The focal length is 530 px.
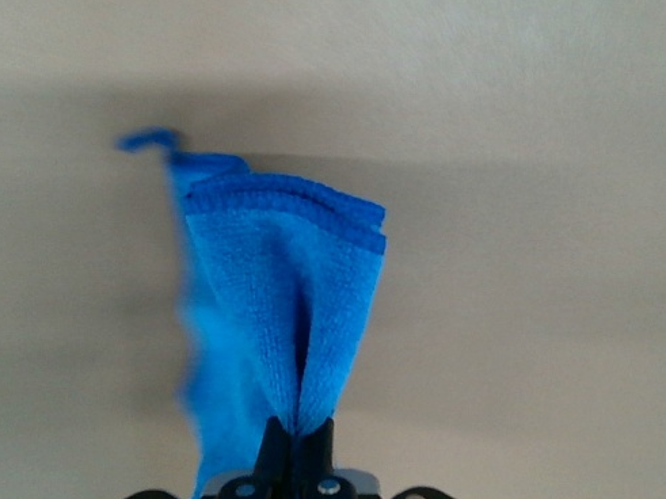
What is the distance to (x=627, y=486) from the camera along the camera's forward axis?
0.32 metres

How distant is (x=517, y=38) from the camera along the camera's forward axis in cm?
23.6

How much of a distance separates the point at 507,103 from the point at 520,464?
0.21 meters

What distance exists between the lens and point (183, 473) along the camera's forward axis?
1.031 ft

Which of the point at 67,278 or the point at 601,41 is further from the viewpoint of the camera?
the point at 67,278

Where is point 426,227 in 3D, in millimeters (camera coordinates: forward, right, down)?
(264, 47, -11)

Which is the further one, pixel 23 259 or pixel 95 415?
pixel 95 415

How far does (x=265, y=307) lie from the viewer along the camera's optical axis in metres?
0.17

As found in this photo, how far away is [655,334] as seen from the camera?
0.931 feet

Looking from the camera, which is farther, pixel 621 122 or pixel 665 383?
pixel 665 383

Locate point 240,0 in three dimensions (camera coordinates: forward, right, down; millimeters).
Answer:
(231, -41, -109)

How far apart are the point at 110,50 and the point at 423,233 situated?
6.71 inches

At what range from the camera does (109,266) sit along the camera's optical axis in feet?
0.89

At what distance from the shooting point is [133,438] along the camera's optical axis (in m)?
0.31

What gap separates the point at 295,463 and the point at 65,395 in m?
0.22

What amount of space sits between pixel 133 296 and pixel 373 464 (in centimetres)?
17.0

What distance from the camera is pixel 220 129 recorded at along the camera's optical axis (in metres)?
0.25

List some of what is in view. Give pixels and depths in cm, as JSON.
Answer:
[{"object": "towel", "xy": [282, 305], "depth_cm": 16.8}]
